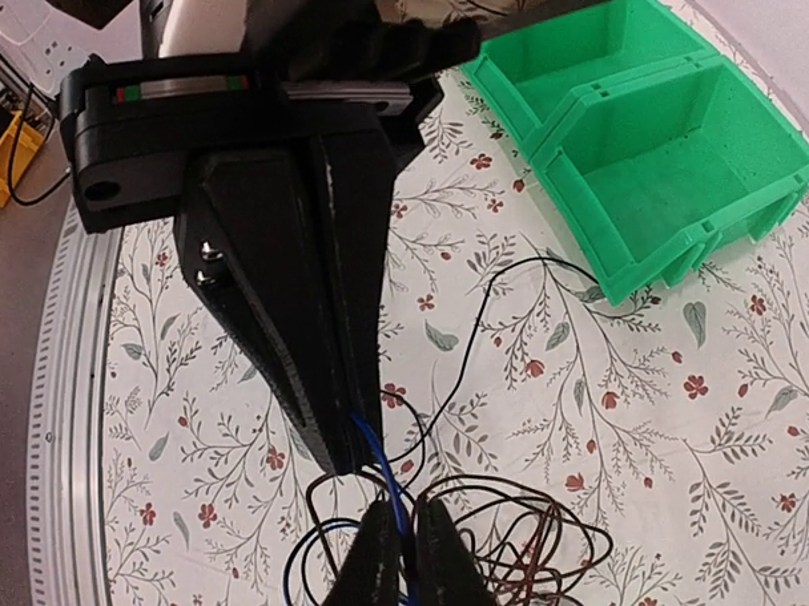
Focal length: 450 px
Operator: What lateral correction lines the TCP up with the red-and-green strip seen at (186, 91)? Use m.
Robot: Estimate: 0.047m to the left.
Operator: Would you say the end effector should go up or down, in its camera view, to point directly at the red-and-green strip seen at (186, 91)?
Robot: Move the hand up.
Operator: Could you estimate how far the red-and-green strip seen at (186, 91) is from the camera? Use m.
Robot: Approximately 0.084m.
